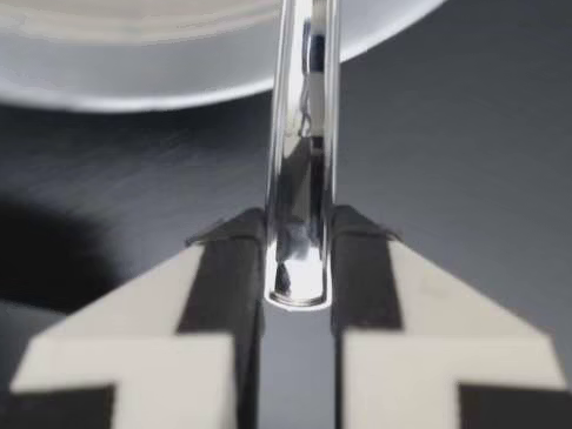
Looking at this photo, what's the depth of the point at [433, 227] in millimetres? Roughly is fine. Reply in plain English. In camera coordinates, the point at [433, 227] has a depth of 218 mm.
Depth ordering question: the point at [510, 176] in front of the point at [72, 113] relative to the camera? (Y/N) N
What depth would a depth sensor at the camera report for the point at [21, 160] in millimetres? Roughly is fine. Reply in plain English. The distance from the camera to the point at [21, 160] is 180 mm.
